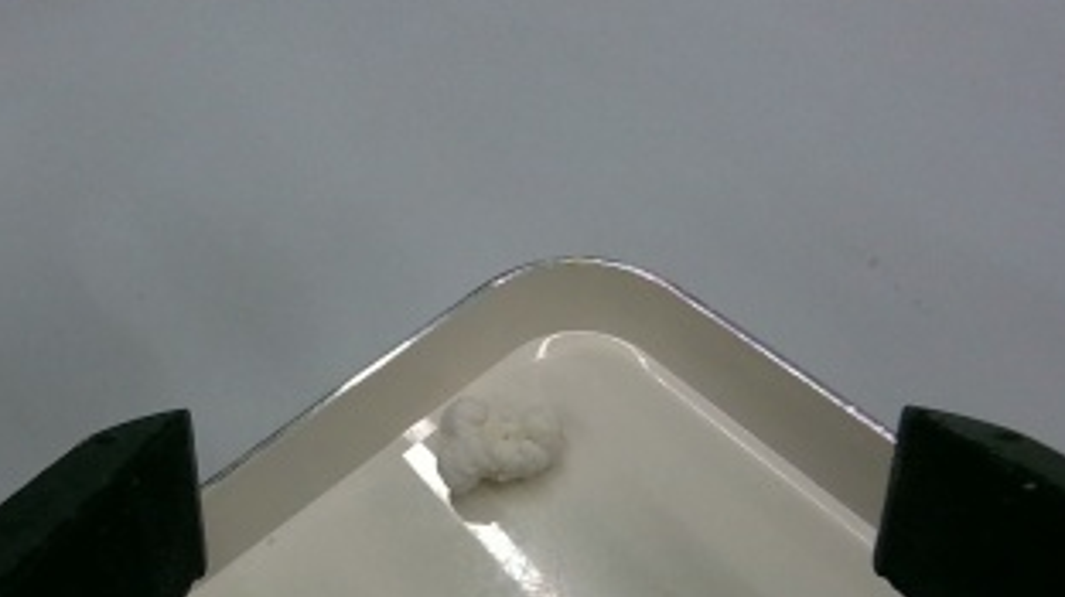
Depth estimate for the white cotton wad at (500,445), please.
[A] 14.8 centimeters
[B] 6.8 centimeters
[A]
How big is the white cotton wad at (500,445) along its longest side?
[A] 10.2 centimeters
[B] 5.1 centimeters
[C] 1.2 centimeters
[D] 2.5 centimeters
[D]
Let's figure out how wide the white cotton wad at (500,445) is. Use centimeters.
1.6 centimeters
